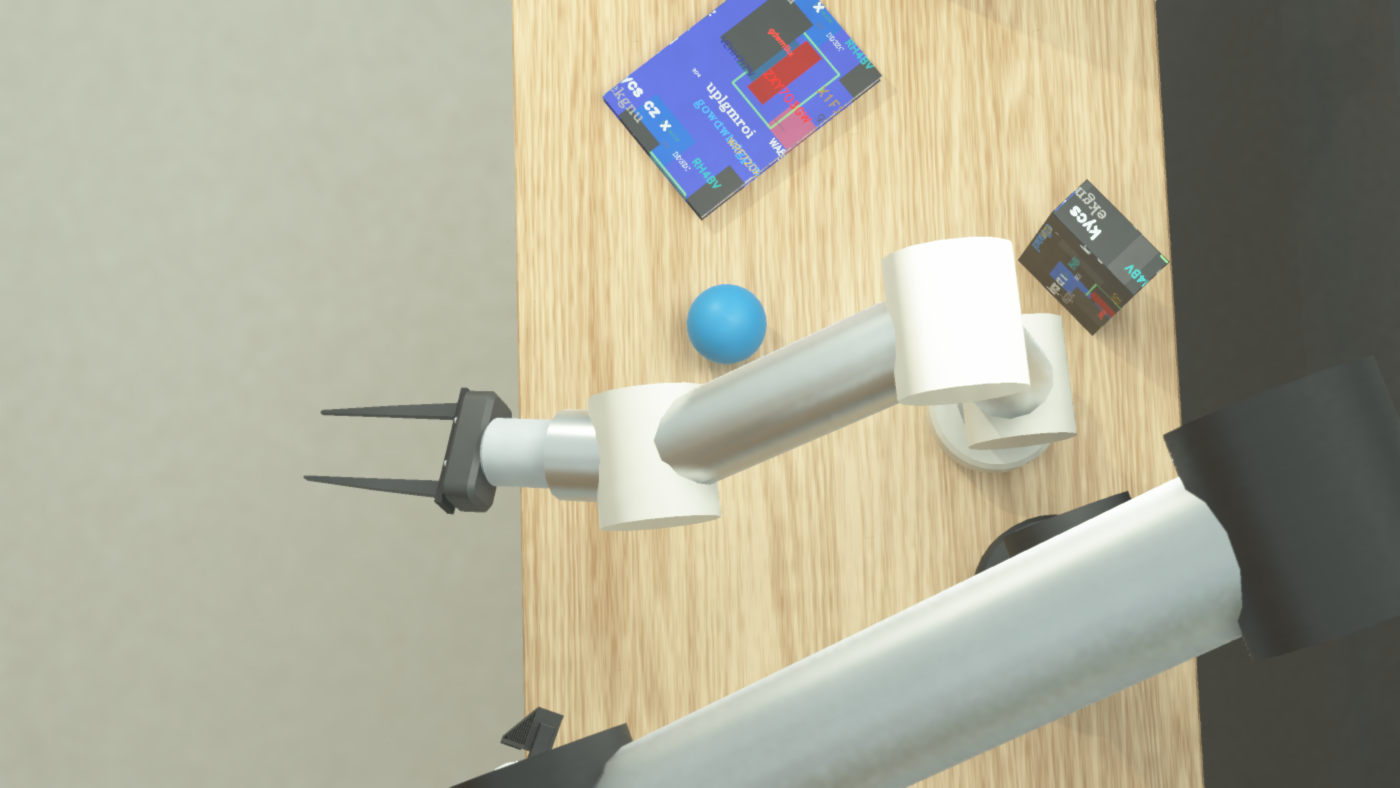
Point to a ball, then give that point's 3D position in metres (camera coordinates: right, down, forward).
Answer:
[726,324], at (0.022, -0.057, 1.778)

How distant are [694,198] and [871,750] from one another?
2.880ft

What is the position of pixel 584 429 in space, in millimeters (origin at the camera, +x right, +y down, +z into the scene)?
(-81, 25, 1525)

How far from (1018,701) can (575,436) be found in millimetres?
572

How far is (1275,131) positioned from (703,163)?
562 mm

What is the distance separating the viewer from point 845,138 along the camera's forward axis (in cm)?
186.9

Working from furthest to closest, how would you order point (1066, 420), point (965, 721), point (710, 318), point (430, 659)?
point (430, 659) > point (710, 318) > point (1066, 420) > point (965, 721)

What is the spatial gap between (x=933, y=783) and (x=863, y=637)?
76.5 cm

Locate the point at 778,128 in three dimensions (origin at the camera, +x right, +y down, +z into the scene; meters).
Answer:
(0.067, -0.225, 1.854)

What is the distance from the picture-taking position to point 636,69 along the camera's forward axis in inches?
73.32

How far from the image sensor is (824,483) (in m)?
1.825

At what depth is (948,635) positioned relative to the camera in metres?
1.024

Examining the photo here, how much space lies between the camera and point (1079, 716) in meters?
1.797

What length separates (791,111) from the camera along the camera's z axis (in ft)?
6.090

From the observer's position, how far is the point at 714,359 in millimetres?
1800

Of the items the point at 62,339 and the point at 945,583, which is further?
the point at 62,339

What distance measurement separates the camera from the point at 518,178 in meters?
1.863

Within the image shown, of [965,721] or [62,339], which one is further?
[62,339]
